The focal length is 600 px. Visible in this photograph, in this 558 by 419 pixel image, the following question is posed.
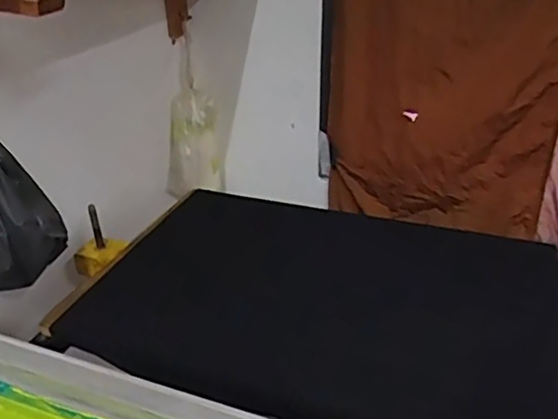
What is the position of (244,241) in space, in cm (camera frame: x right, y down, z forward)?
(-5.6, 5.2, 98.0)

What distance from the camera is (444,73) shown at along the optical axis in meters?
1.019

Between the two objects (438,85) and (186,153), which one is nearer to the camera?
(438,85)

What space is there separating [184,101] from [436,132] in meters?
0.504

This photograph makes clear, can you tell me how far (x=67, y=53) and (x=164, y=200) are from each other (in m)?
0.346

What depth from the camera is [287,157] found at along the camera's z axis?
1.262m

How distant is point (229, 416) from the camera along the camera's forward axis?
1.944 ft

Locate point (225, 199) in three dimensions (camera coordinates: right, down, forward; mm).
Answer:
(-89, -17, 1005)

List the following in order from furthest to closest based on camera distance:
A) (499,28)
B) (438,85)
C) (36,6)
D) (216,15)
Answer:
(216,15) > (438,85) > (499,28) > (36,6)

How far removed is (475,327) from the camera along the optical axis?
85.7 cm

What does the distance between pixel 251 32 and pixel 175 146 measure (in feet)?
0.917

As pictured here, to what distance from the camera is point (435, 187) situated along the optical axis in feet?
3.755

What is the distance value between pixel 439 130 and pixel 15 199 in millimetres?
700

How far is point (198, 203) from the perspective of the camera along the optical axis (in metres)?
1.010

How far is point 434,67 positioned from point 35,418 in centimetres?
80.0

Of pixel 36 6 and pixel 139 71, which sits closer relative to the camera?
pixel 36 6

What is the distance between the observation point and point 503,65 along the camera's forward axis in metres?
1.011

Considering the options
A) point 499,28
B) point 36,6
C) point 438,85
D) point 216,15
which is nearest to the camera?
point 36,6

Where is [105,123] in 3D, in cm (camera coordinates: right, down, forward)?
(-34.2, -17.1, 118.2)

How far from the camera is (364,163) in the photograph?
1190 millimetres

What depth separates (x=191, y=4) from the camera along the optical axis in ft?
3.733

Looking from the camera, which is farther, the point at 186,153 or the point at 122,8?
the point at 186,153

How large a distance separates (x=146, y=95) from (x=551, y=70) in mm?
743
